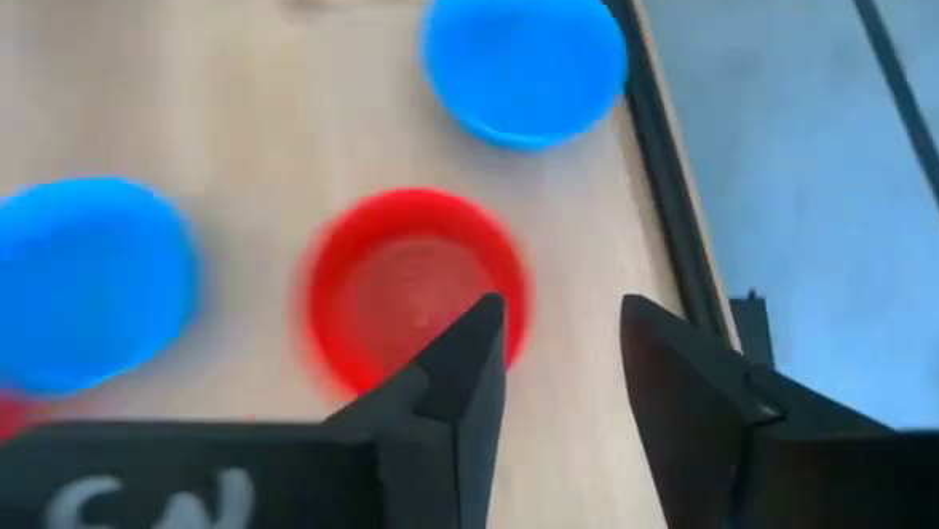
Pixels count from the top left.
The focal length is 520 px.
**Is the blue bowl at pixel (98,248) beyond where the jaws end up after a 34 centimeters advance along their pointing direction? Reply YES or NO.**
NO.

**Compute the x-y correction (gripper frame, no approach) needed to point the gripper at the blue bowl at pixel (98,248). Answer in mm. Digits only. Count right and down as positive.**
[-284, 71]

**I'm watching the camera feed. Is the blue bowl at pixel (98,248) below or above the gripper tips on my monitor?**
Above.

